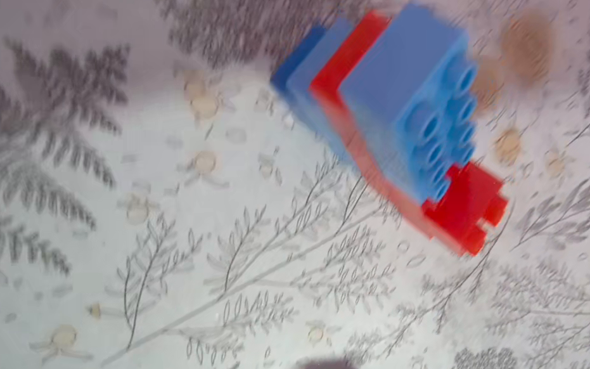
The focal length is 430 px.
the spot at pixel 226,117 distance from viewpoint (cm): 20.4
depth reading for the spot at pixel 47,93 (cm): 19.0
camera range to the spot at pixel 243,239 (cm): 21.2
extra camera distance the spot at pixel 365,283 compared to the spot at pixel 406,59 (cm): 10.8
